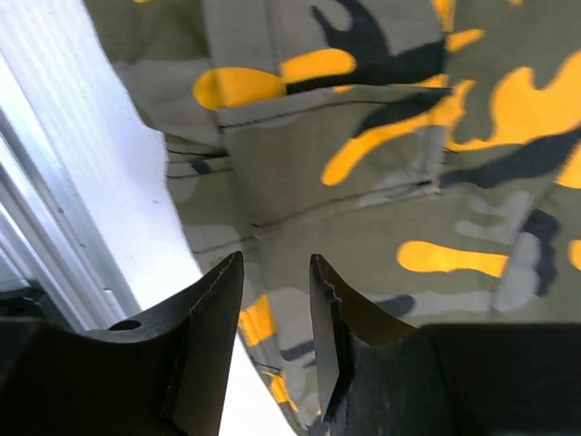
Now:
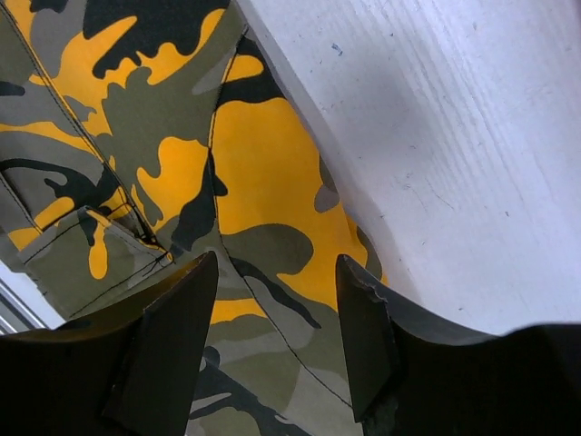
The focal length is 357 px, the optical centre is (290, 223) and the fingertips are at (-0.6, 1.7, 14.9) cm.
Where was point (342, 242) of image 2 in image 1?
out of view
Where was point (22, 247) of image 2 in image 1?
[237, 100]
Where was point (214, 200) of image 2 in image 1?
[575, 144]
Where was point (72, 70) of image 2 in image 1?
out of view
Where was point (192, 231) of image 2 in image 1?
[517, 167]
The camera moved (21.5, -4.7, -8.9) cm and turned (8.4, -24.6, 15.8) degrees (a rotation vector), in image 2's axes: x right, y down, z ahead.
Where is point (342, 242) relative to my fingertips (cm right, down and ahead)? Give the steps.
Same point in image 1: out of view, so can't triangulate
Depth ~ 19.0 cm
Right of the camera = (x - centre x) * depth / focal length = (342 - 290) * 19.0 / 357 = 2.8 cm
Down from the camera = (y - centre y) * depth / focal length = (242 - 223) * 19.0 / 357 = 1.0 cm
From the fingertips = (right, down, depth) - fingertips = (2.8, 1.0, 19.0) - (-0.6, 1.7, 14.9) = (3.4, -0.7, 4.1) cm
Between the fingers? no
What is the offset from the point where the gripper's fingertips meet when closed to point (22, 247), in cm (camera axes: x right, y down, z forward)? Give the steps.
Same point in image 1: (237, 100)
Lens distortion: small
Without the rotation = (237, 100) rotated by (-8.4, 24.6, -15.8) degrees = (366, 152)
Parallax in x = 366 - 22 = 344 px
Pixels from centre = 366 - 290 = 76 px
Depth = (focal length * move right - pixels from centre * move ahead) / parallax = (357 * 21.5 - 76 * (-8.9)) / 344 = (7675.5 - (-676.4)) / 344 = 8351.9 / 344 = 24.3 cm
Right of the camera ~ -18.6 cm
Down from the camera ~ 1.7 cm
From the fingertips = (right, down, depth) - fingertips = (-18.6, 1.7, 24.3) - (-0.6, 1.7, 14.9) = (-18.0, 0.0, 9.4) cm
Between the fingers? no
